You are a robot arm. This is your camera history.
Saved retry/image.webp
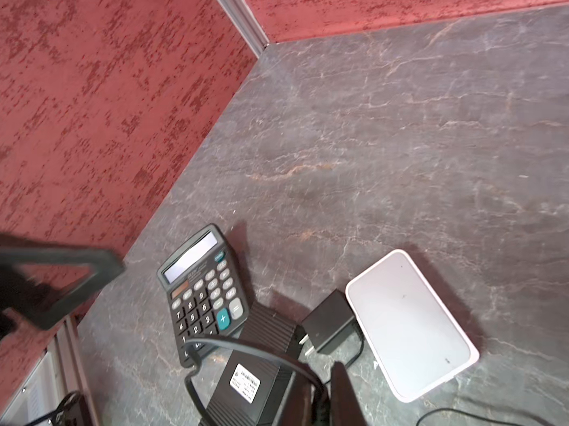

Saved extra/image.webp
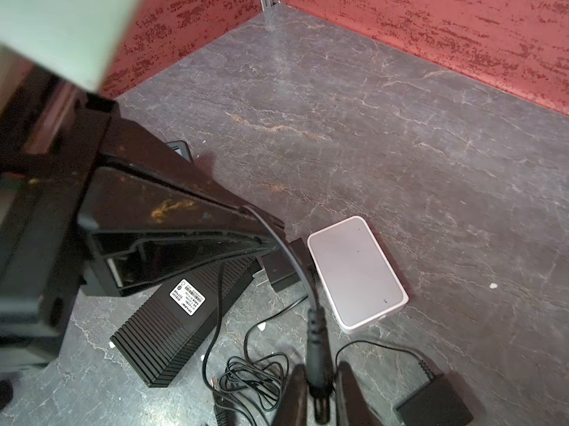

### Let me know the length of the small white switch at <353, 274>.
Roughly 10.4 cm.

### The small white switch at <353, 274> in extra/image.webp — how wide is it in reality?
Roughly 7.1 cm.

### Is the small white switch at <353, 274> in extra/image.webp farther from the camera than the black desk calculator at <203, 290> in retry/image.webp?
No.

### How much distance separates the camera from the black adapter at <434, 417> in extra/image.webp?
Roughly 21.1 cm.

